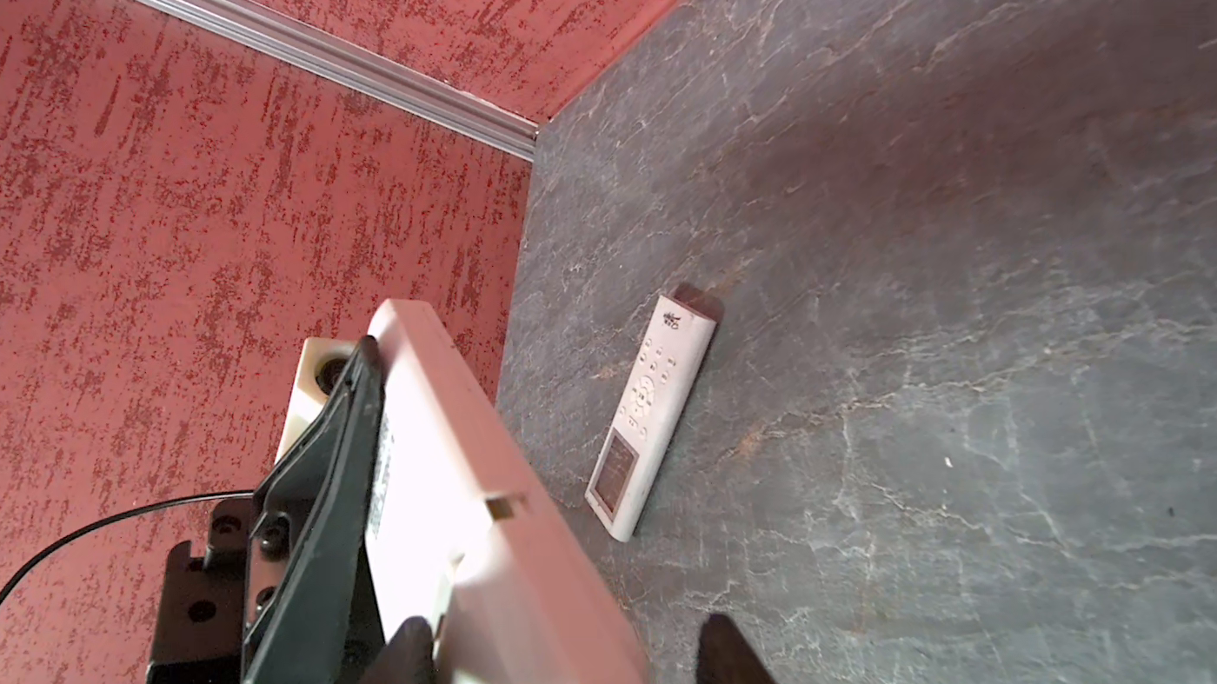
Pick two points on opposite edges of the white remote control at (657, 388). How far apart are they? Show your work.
Real size ≈ 15.4 cm
Edge pixels: (604, 523), (689, 307)
Apparent size = √((689 - 604)² + (523 - 307)²) = 232 px
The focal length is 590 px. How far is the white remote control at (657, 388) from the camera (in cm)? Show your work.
Depth = focal length × real size / apparent size = 590 × 15.4 / 232 = 39.2 cm
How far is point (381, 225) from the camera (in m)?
0.708
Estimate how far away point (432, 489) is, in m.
0.110
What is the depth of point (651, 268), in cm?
46.2
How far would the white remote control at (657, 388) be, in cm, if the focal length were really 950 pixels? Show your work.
Depth = focal length × real size / apparent size = 950 × 15.4 / 232 = 63.1 cm
